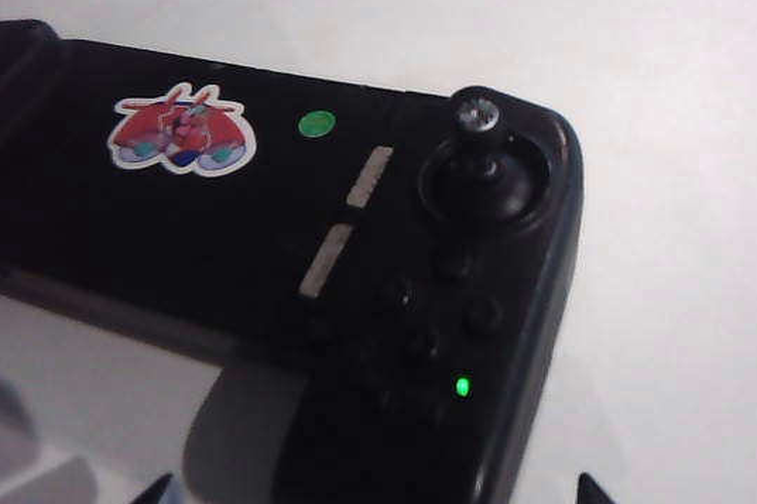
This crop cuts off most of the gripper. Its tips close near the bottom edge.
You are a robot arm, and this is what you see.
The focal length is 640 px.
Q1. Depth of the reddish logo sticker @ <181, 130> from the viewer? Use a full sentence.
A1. The estimated depth of the reddish logo sticker @ <181, 130> from the camera is 17.9 cm.

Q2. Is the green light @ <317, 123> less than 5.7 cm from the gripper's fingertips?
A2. no

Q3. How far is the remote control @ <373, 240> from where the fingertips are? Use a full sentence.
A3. The separation between the fingertips and the remote control @ <373, 240> measures 5.6 cm.

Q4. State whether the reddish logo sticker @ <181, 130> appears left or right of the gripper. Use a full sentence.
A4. Measured against the claw, the reddish logo sticker @ <181, 130> lies left.

